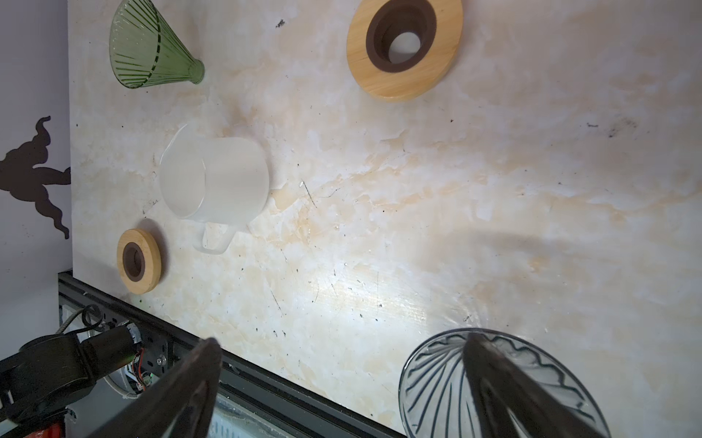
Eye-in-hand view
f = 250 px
**Question:** Give the coordinates of the round wooden collar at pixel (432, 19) relative to where the fingertips meet when the gripper is closed, in cm, camera axes x forward, y left, z up.
**Answer:** (10.8, -7.7, 19.6)

**Question:** what's the x/y/z offset of the frosted white cup from the fingertips in cm? camera axes: x forward, y left, z up
**Answer:** (15.8, 13.0, 8.4)

